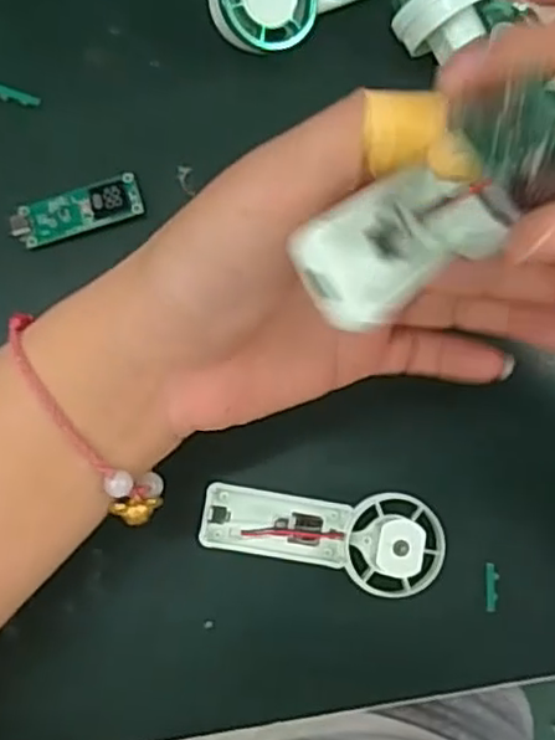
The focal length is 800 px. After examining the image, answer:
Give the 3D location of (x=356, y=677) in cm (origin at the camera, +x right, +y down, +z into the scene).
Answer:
(3.2, 12.3, 31.0)

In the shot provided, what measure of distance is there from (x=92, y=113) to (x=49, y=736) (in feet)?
0.806

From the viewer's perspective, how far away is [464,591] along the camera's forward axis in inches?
12.40

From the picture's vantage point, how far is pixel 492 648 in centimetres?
30.9

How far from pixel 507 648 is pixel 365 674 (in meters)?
0.058

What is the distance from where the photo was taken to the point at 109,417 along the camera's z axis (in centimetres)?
21.3

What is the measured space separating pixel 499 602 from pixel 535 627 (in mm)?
17

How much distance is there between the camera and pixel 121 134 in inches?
13.30

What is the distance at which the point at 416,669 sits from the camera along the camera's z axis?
0.310 m

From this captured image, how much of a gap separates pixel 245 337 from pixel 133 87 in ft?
0.585

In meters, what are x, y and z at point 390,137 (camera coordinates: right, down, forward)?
(0.027, -0.055, 0.192)

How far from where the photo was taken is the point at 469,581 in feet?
1.036

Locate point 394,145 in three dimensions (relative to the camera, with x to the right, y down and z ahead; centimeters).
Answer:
(2.9, -5.4, 19.3)

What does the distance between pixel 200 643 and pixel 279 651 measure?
0.103 feet

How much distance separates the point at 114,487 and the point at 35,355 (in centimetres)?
4.2

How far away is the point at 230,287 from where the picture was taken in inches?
7.69

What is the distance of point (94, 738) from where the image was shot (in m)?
0.297

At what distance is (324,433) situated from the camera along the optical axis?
1.065 ft
